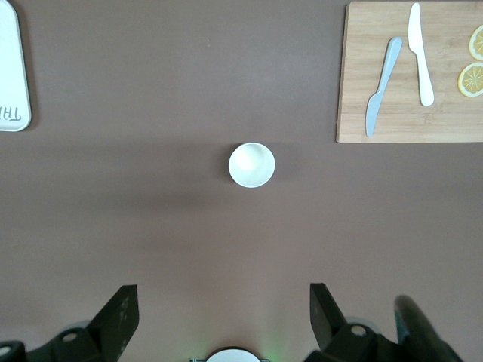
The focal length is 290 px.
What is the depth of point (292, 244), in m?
0.615
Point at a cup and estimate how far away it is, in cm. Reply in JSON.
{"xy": [252, 161], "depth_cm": 55.3}
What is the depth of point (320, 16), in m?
0.504
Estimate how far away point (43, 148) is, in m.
0.544
